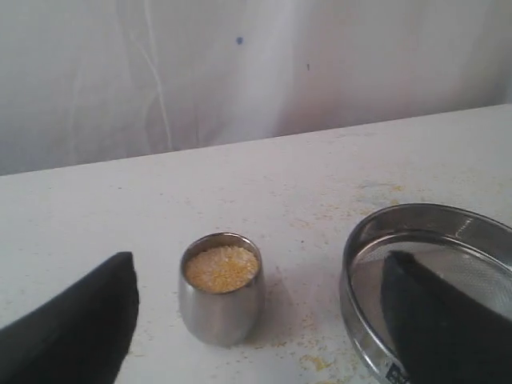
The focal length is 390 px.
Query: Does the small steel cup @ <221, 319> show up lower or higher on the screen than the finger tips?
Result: Lower.
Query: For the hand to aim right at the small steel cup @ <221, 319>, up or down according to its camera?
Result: Down.
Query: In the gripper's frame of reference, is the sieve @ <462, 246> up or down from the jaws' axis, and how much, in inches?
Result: Down: 5.7 inches.
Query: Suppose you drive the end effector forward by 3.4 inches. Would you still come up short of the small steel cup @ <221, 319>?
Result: Yes.
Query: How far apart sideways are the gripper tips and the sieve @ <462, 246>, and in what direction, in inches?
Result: Right: 8.6 inches.
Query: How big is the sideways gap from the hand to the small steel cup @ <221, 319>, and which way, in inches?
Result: Left: 1.1 inches.
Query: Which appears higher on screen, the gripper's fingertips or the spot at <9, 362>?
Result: The gripper's fingertips.
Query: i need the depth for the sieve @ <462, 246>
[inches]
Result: 16.5 inches.
